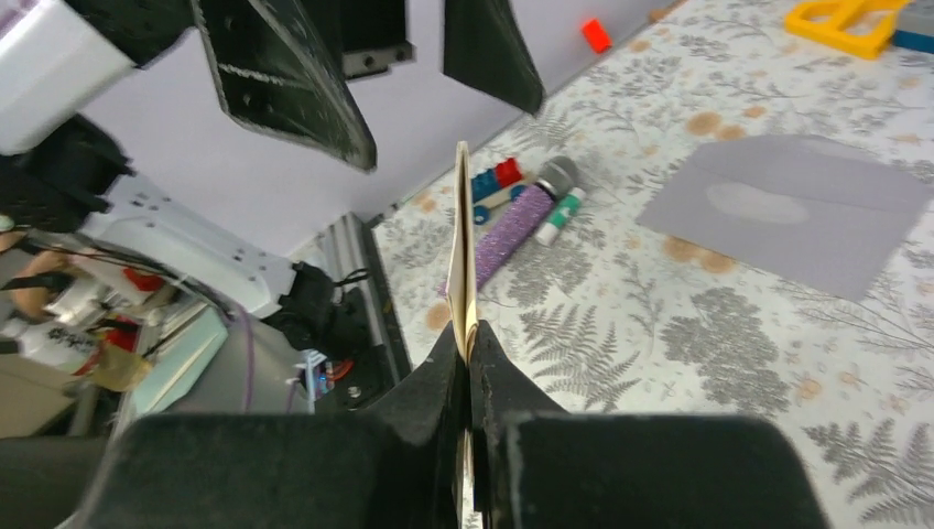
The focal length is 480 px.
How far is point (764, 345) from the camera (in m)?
0.40
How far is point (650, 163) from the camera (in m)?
0.58
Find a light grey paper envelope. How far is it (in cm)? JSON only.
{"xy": [783, 201], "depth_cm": 46.6}
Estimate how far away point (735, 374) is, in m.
0.40
